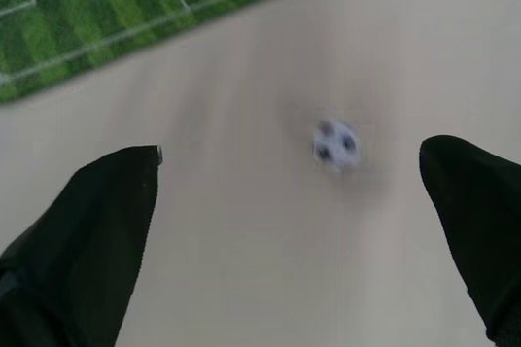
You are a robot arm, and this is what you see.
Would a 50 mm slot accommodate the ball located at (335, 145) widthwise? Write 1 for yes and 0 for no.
1
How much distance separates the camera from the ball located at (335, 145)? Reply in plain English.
189 mm.
